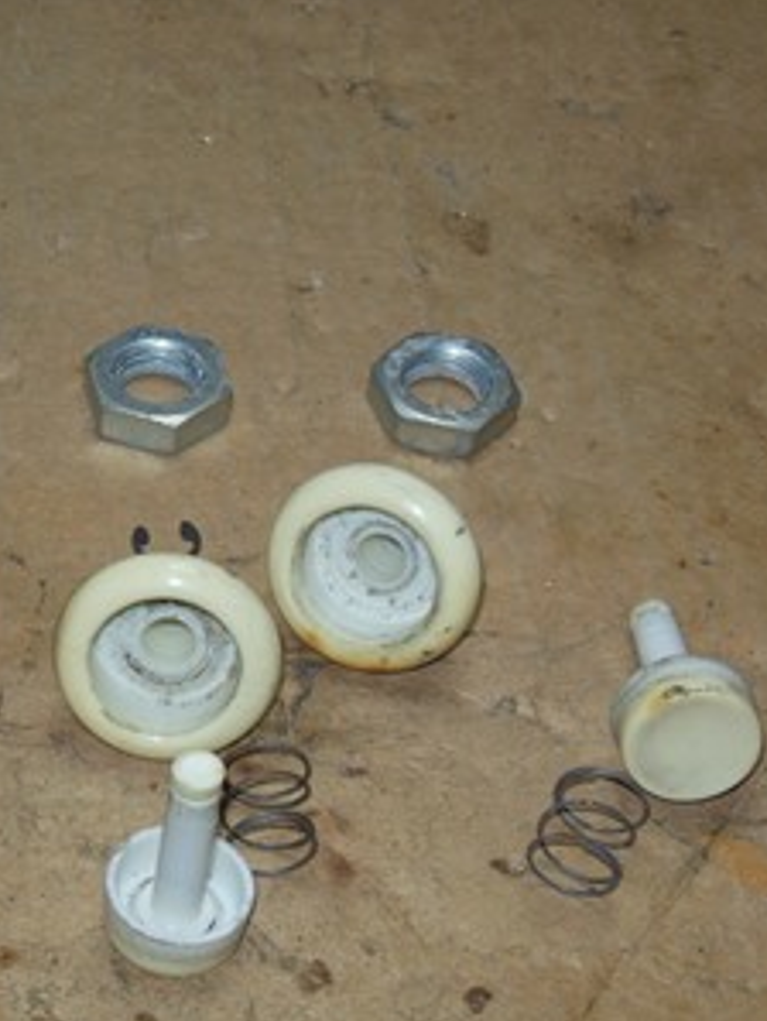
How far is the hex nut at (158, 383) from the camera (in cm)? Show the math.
Opposite edges: (86, 391), (233, 391)
Physical size ≈ 2.6 cm
Size in pixels = 233 − 86 = 147 px
Focal length ≈ 2520 px
Distance = focal length × physical size ÷ size in pixels = 2520 × 2.6 ÷ 147 = 44.6 cm
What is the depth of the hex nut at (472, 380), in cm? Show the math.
Opposite edges: (367, 395), (520, 395)
Physical size ≈ 2.7 cm
Size in pixels = 520 − 367 = 153 px
Distance = focal length × physical size ÷ size in pixels = 2520 × 2.7 ÷ 153 = 44.5 cm
